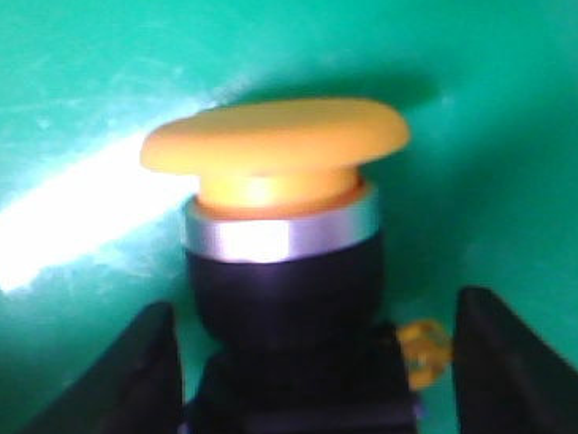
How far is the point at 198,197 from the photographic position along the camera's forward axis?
0.375 ft

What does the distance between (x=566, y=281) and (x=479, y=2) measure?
2.05 inches

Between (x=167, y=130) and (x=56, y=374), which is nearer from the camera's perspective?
(x=167, y=130)

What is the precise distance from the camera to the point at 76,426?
86mm

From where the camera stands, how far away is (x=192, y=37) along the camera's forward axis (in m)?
0.135

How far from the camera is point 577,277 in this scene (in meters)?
0.141

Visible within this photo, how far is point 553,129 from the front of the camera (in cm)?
13.6

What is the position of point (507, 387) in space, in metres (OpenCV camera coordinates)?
(0.026, 0.020, 0.093)

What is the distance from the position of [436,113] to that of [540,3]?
2.6 centimetres

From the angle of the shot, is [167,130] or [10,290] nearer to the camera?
[167,130]

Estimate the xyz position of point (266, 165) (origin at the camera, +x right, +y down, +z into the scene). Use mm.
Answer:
(-3, -7, 100)

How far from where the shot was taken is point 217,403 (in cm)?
8.7

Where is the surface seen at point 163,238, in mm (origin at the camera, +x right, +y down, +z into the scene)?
(-22, 4, 141)

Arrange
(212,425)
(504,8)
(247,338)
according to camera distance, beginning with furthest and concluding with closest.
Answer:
1. (504,8)
2. (247,338)
3. (212,425)

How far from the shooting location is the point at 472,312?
10.9cm

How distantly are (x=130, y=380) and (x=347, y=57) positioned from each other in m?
0.067

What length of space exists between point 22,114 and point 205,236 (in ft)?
0.169

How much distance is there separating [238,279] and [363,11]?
56mm

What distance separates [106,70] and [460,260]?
71 mm

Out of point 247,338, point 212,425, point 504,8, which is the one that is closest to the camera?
point 212,425

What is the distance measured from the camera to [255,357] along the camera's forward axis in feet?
0.315

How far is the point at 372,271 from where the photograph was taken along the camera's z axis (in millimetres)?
110
